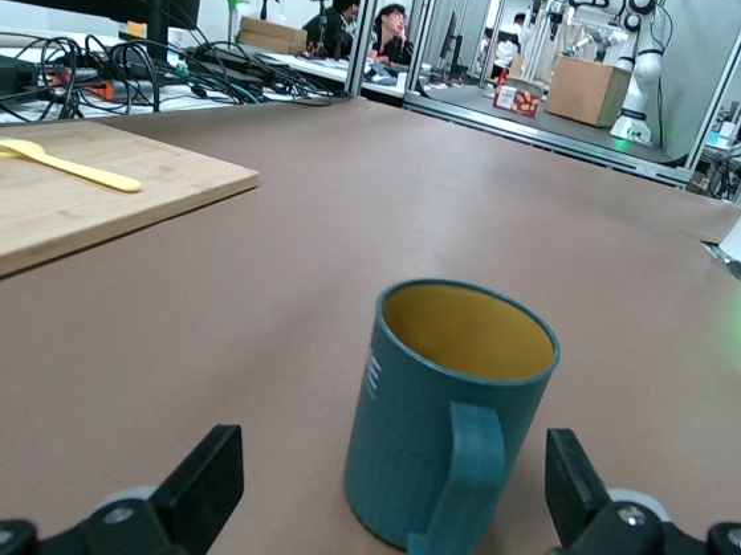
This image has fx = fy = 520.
For the jaws to point directly at the cup near (407, 492), the camera frame direction is down.
The cup near (407, 492) is at a depth of twenty-one centimetres.
